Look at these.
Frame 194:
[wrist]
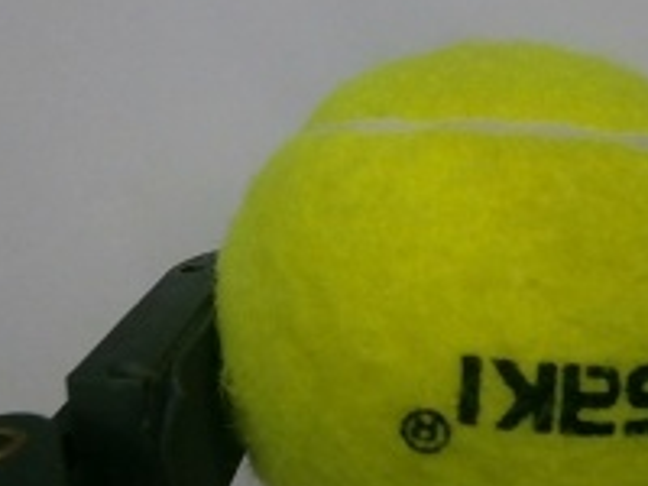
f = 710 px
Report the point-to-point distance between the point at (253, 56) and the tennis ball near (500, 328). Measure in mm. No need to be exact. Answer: 149
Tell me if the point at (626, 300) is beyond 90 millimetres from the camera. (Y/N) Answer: N.
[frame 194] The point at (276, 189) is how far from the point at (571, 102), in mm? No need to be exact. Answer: 30
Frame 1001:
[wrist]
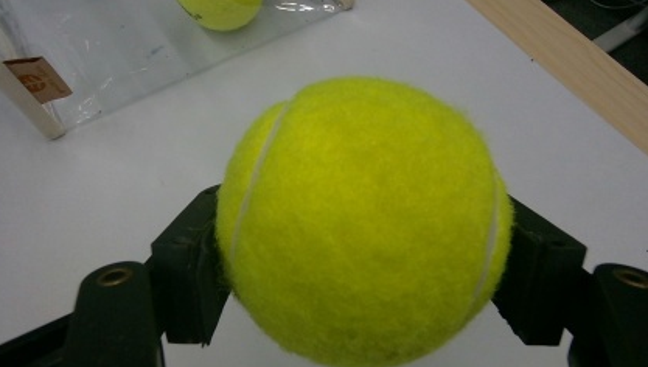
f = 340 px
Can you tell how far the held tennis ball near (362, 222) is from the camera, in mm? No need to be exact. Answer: 59
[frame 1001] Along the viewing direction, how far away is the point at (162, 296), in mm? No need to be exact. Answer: 69
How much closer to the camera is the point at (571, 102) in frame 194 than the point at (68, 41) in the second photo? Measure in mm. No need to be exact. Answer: 186
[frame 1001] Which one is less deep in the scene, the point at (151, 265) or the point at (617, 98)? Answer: point at (151, 265)
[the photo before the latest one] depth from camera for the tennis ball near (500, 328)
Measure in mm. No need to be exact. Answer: 59
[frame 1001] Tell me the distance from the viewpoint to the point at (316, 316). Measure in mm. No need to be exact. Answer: 61
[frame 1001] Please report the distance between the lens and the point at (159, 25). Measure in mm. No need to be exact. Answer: 264
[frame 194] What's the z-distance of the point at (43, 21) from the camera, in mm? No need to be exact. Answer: 202
